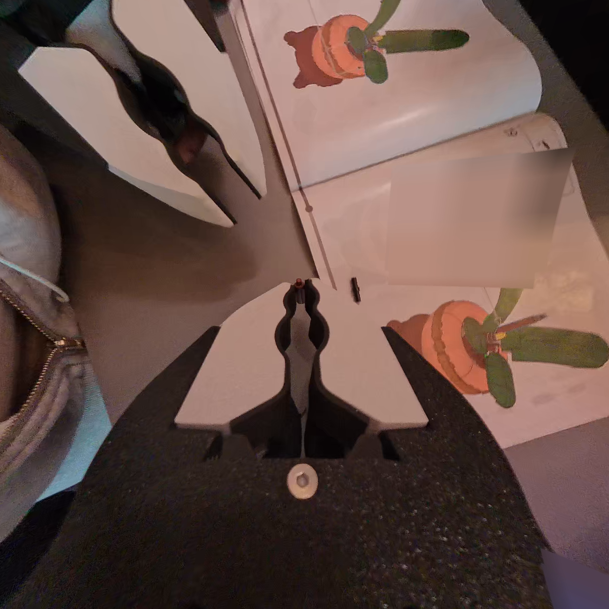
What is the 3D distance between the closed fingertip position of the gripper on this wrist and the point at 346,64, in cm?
17.5

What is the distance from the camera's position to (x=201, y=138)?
15.4 centimetres

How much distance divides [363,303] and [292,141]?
0.126 meters

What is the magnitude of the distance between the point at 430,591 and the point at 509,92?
0.255 meters

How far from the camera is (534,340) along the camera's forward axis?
0.158 m

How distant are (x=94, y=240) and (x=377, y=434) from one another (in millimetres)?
221

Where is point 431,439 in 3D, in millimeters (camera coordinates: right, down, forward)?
(30, 32, 60)

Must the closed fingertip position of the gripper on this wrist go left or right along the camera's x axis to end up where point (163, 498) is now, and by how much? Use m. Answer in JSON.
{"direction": "left", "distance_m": 0.024}

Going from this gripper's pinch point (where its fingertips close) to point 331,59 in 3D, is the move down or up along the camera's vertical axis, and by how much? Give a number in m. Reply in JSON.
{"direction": "up", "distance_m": 0.171}

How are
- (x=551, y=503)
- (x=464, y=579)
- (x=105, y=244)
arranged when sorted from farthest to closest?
(x=105, y=244), (x=551, y=503), (x=464, y=579)

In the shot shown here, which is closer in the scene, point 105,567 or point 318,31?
point 105,567

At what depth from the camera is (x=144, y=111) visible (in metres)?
0.146

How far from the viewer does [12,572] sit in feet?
0.779

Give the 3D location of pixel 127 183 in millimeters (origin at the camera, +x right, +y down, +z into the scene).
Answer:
(-129, -88, 187)

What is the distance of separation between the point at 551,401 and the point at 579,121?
18.7 centimetres

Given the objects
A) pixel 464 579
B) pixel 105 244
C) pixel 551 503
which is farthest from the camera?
pixel 105 244

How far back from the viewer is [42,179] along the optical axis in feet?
0.531

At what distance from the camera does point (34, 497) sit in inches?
6.08

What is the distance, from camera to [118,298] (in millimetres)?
176

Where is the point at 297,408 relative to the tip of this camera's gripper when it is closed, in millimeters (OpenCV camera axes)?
(-3, 76, 18)

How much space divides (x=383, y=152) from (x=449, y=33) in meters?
0.104

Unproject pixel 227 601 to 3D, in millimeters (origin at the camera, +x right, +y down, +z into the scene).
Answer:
(-11, 43, 37)

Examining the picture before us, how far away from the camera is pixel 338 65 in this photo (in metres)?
0.188

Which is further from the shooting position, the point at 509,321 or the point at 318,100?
the point at 318,100

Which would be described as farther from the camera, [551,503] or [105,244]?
[105,244]

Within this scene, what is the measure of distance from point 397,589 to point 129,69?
206mm

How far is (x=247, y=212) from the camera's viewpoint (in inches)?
7.07
